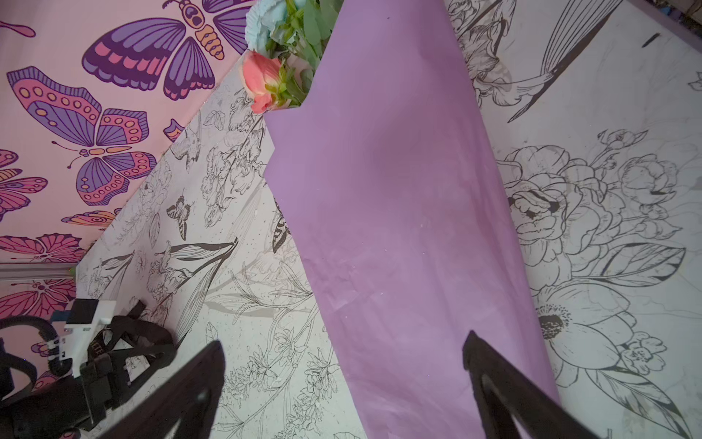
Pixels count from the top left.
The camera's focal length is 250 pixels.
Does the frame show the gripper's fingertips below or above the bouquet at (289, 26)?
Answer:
The gripper's fingertips appear below the bouquet at (289, 26) in the frame.
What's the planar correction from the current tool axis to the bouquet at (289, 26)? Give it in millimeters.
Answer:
Go 70 millimeters left and 148 millimeters up.
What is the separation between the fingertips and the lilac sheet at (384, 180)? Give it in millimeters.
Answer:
The lilac sheet at (384, 180) is 162 millimeters away.
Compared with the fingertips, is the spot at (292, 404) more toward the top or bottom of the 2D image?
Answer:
The spot at (292, 404) is nearer the bottom of the 2D image than the fingertips.
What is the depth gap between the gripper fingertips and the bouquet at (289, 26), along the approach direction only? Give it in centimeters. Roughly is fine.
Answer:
Close to 34 centimeters.
